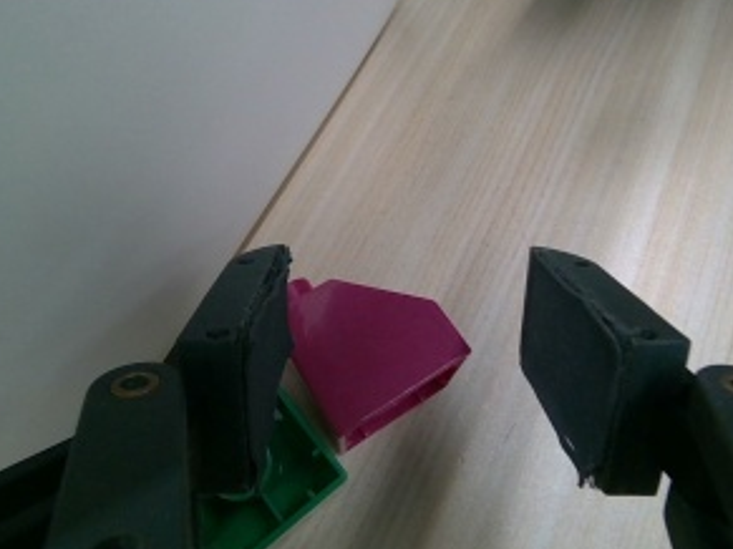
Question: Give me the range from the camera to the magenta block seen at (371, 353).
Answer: about 11.0 cm

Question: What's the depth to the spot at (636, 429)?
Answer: about 7.4 cm

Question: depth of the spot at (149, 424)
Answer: about 6.3 cm

